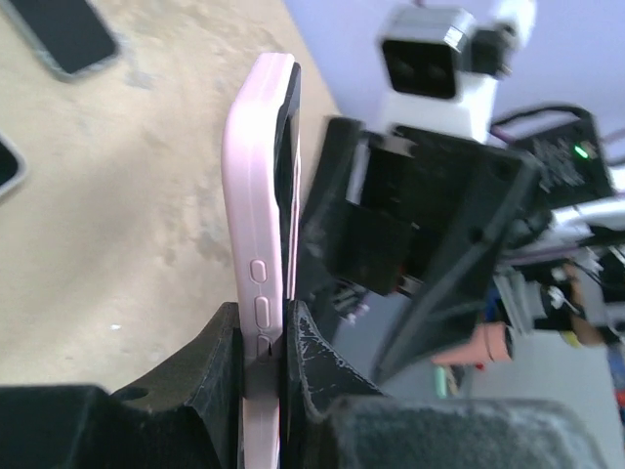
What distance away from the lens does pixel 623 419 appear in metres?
2.39

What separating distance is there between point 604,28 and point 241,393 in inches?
26.08

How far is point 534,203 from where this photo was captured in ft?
0.91

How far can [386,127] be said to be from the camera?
0.817 feet

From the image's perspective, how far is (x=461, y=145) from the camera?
0.714 feet

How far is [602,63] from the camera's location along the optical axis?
575 mm

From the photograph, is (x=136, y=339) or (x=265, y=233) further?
(x=136, y=339)

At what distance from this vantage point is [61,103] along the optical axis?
1.032 feet

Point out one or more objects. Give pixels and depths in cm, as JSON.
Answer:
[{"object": "pink case", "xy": [254, 195], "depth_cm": 8.8}]

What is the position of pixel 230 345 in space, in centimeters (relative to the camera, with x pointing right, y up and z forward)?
(-2.0, -2.7, 10.0)

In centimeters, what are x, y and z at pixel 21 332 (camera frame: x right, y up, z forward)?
(-19.0, -6.4, 26.1)

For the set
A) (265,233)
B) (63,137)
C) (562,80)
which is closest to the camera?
(265,233)

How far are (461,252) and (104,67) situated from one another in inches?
13.04

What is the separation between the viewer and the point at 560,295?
1354mm

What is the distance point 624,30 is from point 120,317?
668mm

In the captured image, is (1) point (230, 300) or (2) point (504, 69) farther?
(1) point (230, 300)

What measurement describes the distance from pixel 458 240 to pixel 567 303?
1.37 m

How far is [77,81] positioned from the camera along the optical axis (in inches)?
12.98
